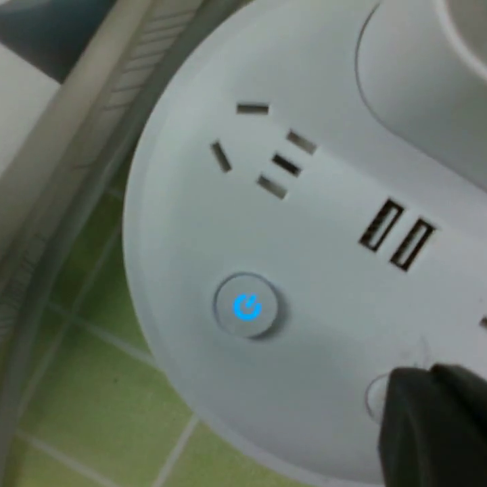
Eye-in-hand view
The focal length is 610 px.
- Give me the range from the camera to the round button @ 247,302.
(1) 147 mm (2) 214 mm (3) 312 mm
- 1
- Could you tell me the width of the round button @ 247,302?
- 15 mm
